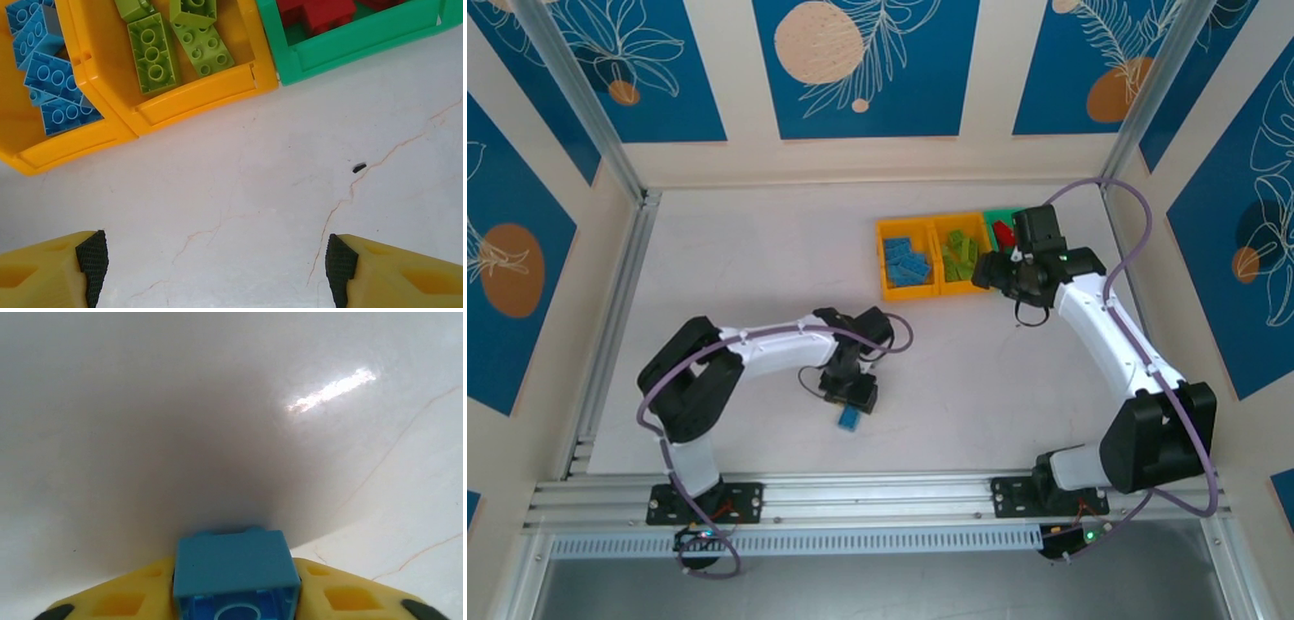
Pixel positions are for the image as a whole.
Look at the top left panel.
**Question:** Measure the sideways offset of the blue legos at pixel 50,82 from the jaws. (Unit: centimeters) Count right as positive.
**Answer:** -14.1

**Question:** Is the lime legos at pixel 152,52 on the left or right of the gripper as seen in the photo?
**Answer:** left

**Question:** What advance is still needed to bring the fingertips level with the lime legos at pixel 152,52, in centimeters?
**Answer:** 19.4

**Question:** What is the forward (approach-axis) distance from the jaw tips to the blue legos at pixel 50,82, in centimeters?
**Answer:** 18.2

